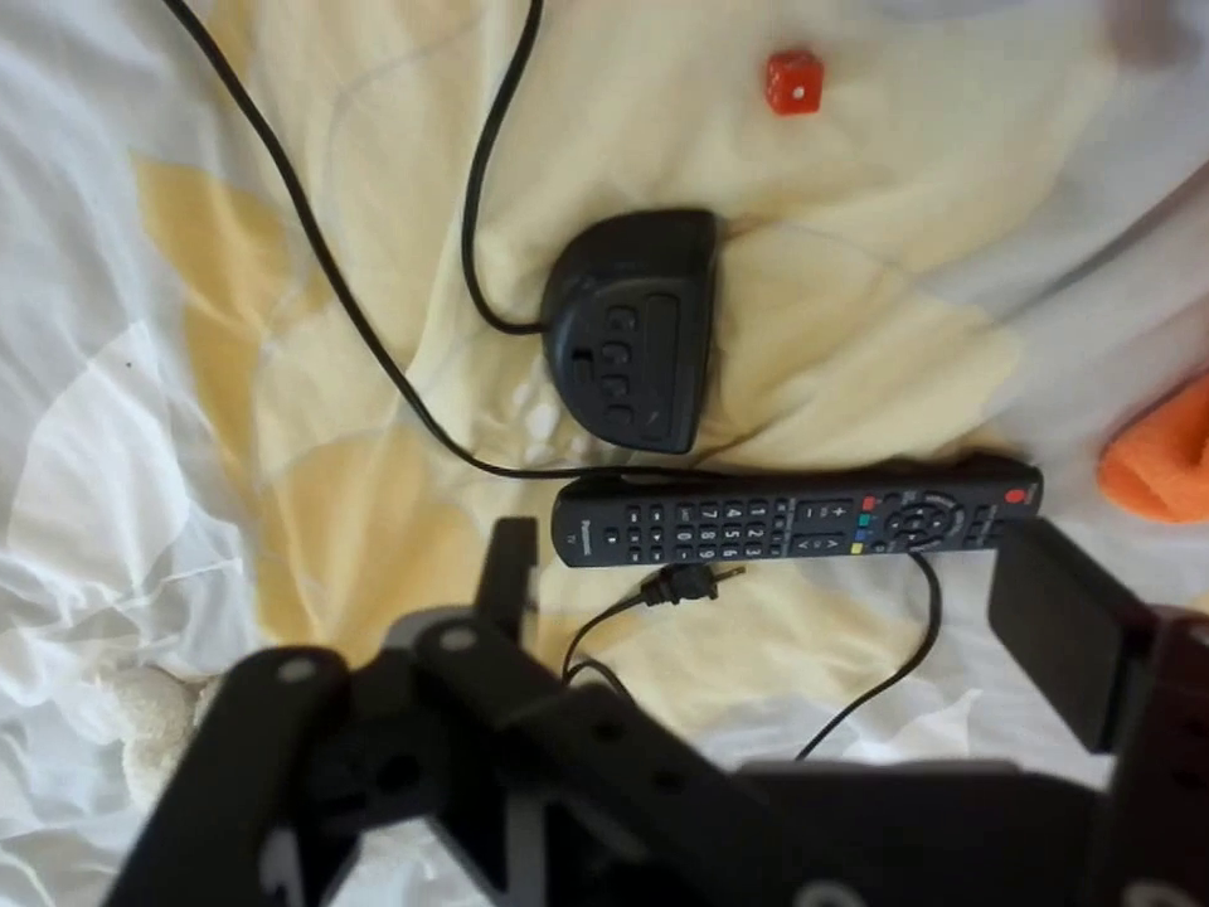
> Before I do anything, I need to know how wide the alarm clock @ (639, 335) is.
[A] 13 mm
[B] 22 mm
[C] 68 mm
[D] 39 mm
C
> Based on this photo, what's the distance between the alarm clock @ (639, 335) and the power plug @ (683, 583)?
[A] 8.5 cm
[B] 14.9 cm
B
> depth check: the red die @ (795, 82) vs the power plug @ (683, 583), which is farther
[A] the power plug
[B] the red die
A
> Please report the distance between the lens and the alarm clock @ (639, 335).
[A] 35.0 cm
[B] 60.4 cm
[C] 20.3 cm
A
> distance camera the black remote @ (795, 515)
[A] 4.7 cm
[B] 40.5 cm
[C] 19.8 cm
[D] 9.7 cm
B
